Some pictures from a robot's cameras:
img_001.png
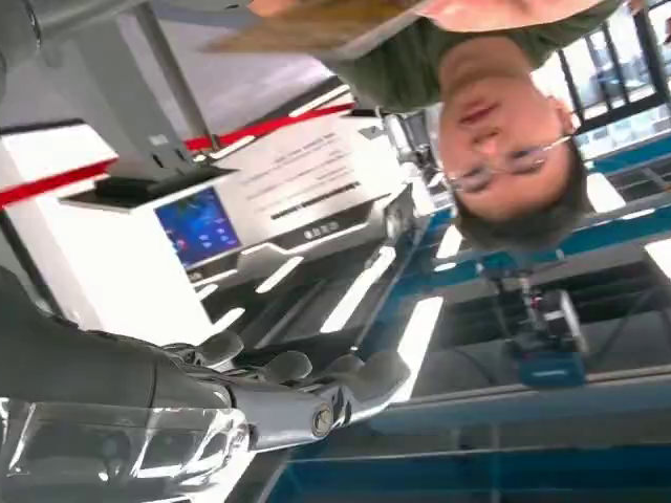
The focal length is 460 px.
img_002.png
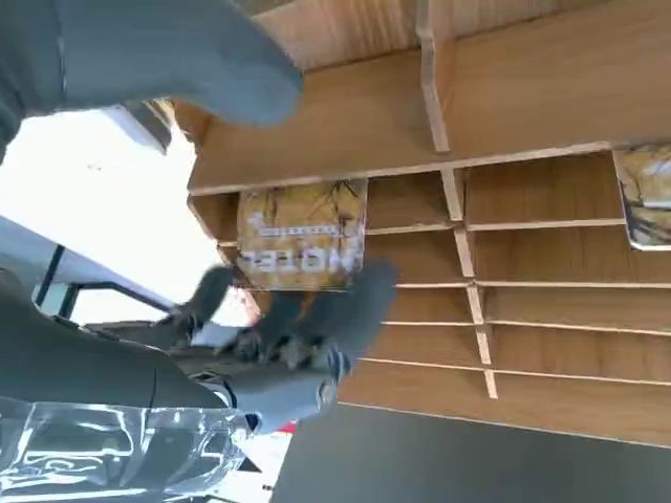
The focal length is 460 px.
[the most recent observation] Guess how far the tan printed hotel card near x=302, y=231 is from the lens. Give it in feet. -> 0.5
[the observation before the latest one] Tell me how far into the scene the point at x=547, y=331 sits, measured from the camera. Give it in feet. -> 6.5
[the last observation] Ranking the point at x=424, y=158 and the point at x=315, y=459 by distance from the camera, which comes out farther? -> point at x=315, y=459
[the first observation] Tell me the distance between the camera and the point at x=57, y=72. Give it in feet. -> 4.1
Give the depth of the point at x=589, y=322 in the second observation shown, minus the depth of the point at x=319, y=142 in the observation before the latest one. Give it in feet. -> -19.9
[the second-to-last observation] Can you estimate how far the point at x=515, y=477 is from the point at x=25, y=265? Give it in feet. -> 10.9
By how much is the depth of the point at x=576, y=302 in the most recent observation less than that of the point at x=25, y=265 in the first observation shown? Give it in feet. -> 9.6
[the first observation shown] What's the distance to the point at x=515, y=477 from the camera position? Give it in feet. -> 6.6
